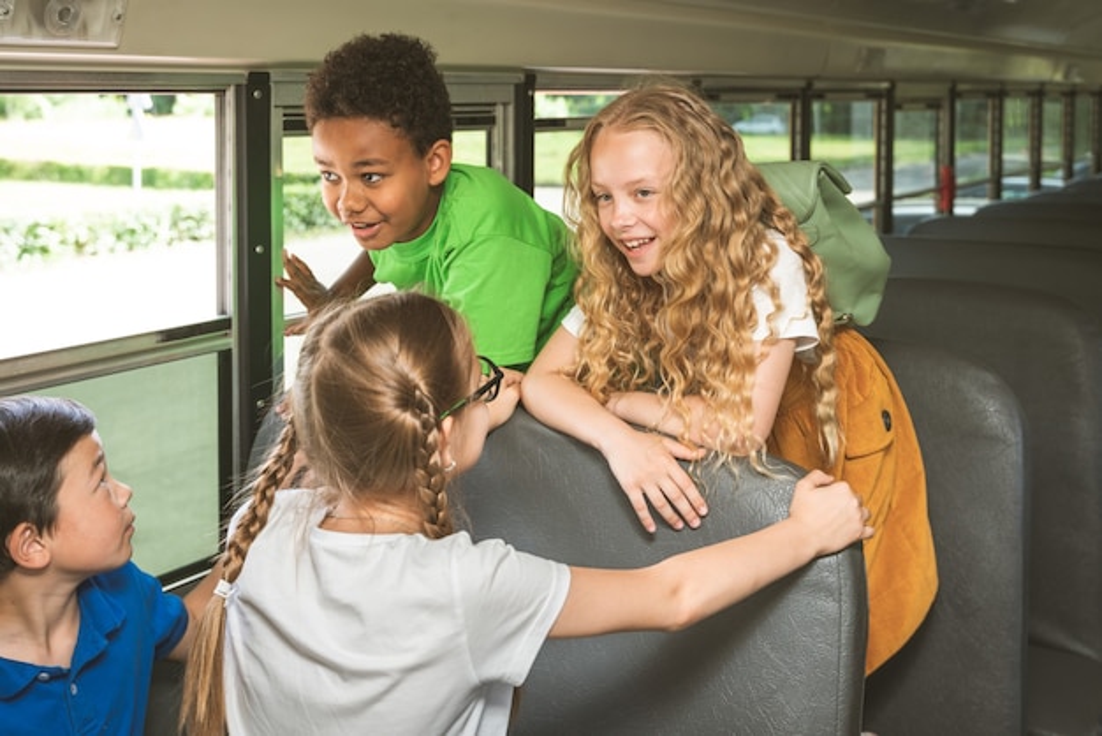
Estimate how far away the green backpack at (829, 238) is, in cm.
235.2
